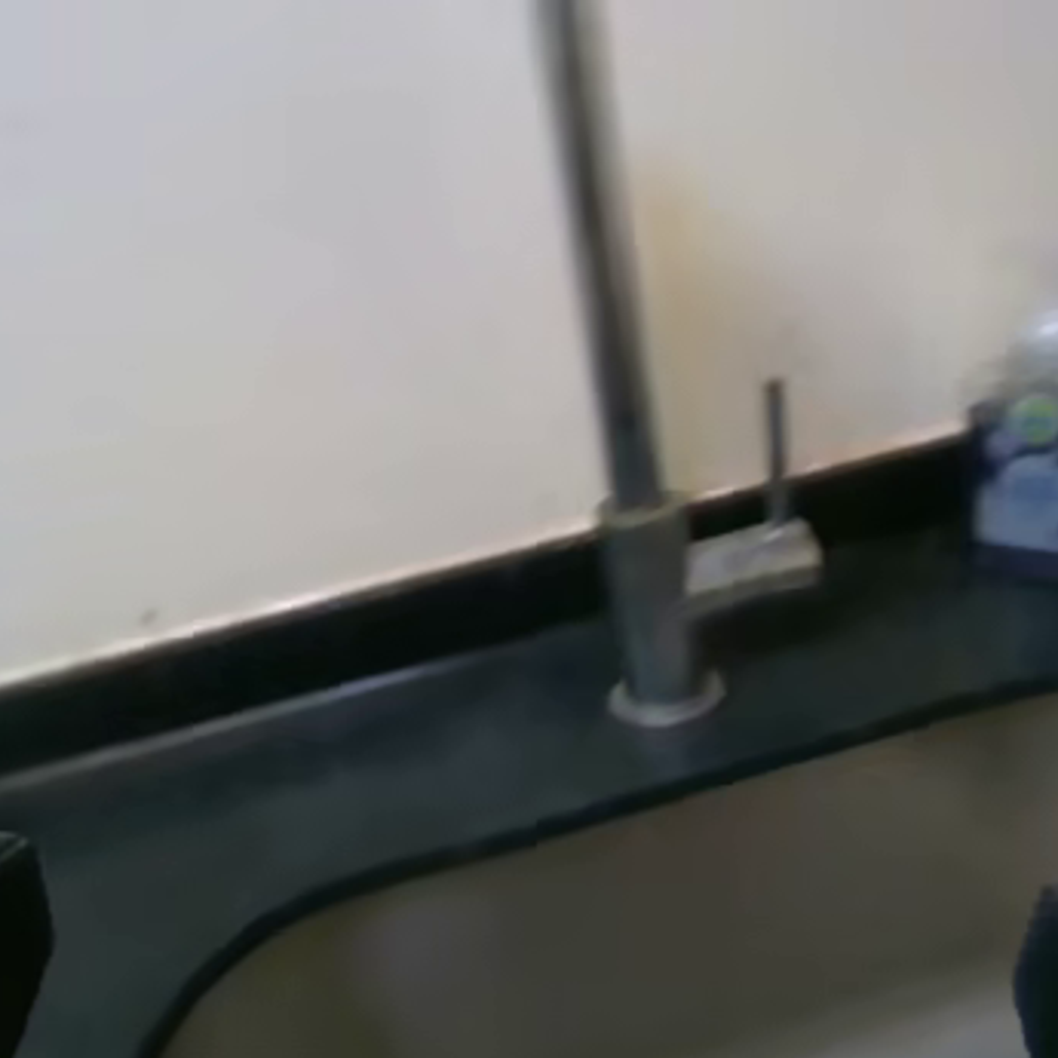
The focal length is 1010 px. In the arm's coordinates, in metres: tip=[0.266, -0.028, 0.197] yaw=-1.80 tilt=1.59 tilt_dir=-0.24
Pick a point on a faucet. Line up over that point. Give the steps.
Faucet: at (676, 581)
Where the gripper would land: below the picture
Gap right in the picture ≈ 0.023 m
Gap up in the picture ≈ 0.289 m
Picture right, in the arm's axes = (cos(yaw), sin(yaw)) = (cos(-1.80), sin(-1.80)) = (-0.227, -0.974)
Picture up, in the arm's axes = (-sin(yaw), cos(yaw)) = (0.974, -0.227)
Move = gap right × picture right + gap up × picture up = 0.023 × (-0.227, -0.974) + 0.289 × (0.974, -0.227) = (0.276, -0.088) m
New position = tip + move = (0.266, -0.028) + (0.276, -0.088) = (0.542, -0.116) m
Length of the move = √(0.276² + (-0.088)²) = 0.290 m
Lined up already (within 0.02 m)? 0.290 ≥ 0.02, so no
